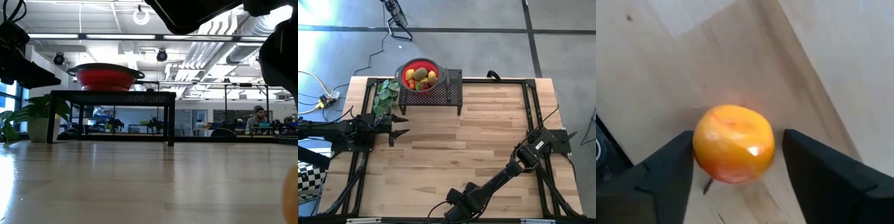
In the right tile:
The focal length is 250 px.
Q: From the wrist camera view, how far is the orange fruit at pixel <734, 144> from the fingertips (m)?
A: 0.022 meters.
